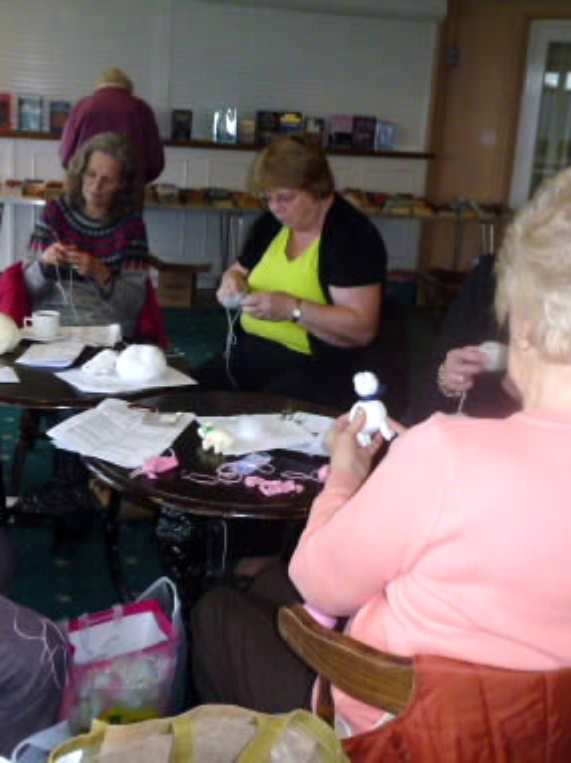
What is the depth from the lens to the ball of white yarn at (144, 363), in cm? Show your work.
Edge pixels: (115, 364), (167, 364)
Actual size across the line of sight: about 13.5 cm
Apparent size = 167 - 115 = 52 px
Focal length: about 920 px
Distance from the camera = focal length * actual size / apparent size = 920 * 13.5 / 52 = 238.8 cm
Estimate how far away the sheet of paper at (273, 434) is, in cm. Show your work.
Edge pixels: (197, 434), (328, 434)
Actual size across the line of sight: about 29.1 cm
Apparent size = 328 - 197 = 131 px
Distance from the camera = focal length * actual size / apparent size = 920 * 29.1 / 131 = 204.4 cm
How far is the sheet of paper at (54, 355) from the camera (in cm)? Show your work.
Edge pixels: (16, 358), (81, 354)
Actual size across the line of sight: about 17.8 cm
Apparent size = sqrt((81 - 16)^2 + (358 - 354)^2) = 65 px
Distance from the camera = focal length * actual size / apparent size = 920 * 17.8 / 65 = 251.9 cm
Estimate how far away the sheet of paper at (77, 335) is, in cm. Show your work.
Edge pixels: (22, 337), (121, 335)
Actual size across the line of sight: about 29.5 cm
Apparent size = sqrt((121 - 22)^2 + (337 - 335)^2) = 99 px
Distance from the camera = focal length * actual size / apparent size = 920 * 29.5 / 99 = 274.1 cm
